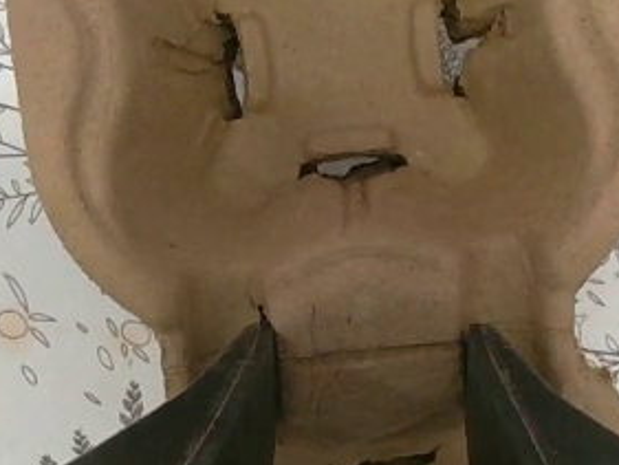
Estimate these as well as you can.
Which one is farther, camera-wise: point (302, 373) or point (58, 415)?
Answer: point (58, 415)
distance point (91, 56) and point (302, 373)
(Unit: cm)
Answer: 6.2
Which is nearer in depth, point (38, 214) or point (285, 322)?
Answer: point (285, 322)
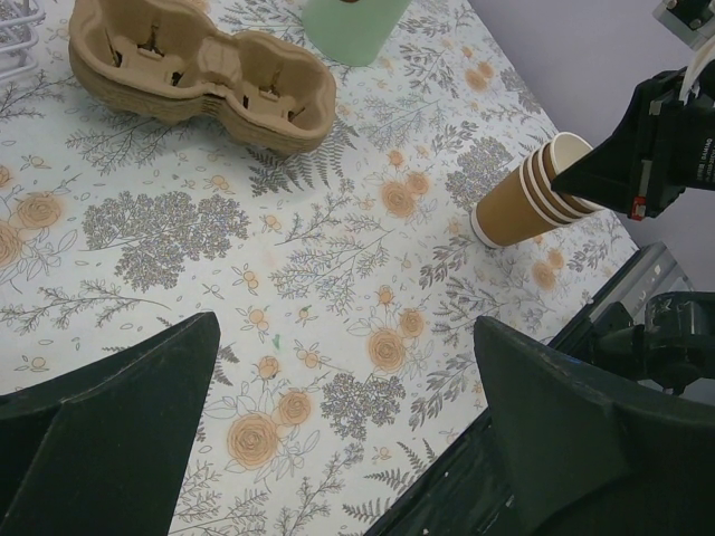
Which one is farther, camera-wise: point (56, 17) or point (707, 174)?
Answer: point (56, 17)
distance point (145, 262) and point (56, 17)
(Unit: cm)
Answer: 24.6
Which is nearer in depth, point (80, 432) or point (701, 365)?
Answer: point (80, 432)
